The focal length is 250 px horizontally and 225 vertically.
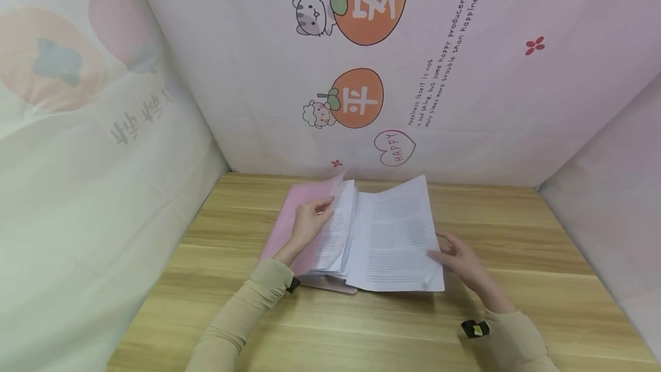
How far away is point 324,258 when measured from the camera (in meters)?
0.53

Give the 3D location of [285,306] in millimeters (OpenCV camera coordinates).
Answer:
(-83, 291, 530)

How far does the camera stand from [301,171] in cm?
79.6

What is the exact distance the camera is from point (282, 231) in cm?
64.6

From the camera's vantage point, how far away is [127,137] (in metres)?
0.49

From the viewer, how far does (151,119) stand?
544 millimetres

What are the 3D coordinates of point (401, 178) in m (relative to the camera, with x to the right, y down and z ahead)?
(0.240, -0.023, 0.761)

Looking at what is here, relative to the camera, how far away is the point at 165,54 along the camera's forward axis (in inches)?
21.84

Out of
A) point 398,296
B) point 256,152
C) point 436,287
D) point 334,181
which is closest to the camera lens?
point 436,287

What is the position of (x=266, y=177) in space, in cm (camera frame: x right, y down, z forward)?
(-19.4, -3.1, 82.6)

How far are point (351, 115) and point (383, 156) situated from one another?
167mm

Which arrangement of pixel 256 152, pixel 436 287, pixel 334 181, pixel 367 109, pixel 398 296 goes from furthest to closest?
pixel 256 152, pixel 334 181, pixel 367 109, pixel 398 296, pixel 436 287

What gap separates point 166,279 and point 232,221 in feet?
0.68

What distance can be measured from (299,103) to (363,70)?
0.565 feet

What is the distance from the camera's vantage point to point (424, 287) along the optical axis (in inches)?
18.56

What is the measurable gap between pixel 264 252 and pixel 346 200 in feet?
0.83

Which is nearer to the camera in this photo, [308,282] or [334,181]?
[308,282]

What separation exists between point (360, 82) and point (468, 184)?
19.98 inches

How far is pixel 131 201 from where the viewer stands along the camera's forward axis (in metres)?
0.49

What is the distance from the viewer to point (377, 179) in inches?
30.50

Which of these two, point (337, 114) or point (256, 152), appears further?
point (256, 152)

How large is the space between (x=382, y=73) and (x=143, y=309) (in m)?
0.75

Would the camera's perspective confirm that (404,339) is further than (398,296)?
No
